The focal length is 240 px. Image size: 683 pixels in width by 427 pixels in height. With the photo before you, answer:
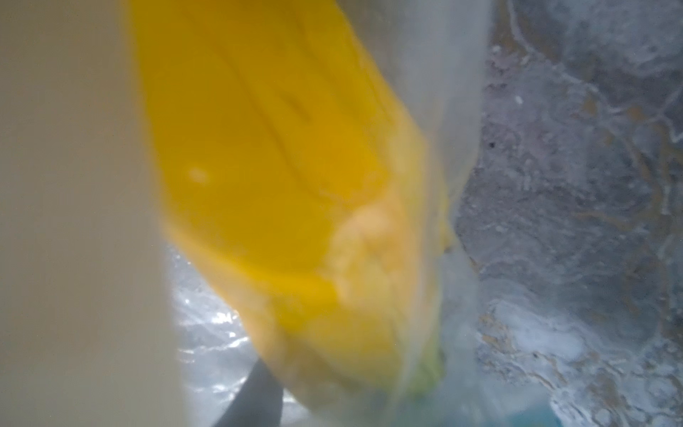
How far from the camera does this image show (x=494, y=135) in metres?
0.08

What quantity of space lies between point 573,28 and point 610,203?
0.06 metres

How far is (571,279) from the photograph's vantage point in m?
0.09

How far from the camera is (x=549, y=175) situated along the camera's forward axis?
0.281 feet

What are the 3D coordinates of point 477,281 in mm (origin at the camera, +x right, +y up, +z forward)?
(57, -27, 93)

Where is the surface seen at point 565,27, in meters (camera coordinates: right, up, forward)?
(0.077, 0.055, 0.078)

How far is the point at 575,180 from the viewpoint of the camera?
85 millimetres

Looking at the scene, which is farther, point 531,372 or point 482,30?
point 531,372

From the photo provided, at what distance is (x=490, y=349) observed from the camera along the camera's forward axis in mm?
98

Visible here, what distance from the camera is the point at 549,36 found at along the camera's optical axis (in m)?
0.08

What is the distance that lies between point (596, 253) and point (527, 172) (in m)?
0.04

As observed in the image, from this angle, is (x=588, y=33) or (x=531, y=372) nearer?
(x=588, y=33)

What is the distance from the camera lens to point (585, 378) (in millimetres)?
98

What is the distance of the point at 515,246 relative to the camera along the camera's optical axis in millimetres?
90

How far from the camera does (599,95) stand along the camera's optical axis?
81mm

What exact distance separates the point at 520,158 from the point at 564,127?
0.055 ft

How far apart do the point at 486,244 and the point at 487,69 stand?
58 millimetres

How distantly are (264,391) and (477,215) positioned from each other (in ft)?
0.30

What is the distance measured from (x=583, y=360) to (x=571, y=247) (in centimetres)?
4.7

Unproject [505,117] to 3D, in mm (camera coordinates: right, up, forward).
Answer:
(61, 30, 83)
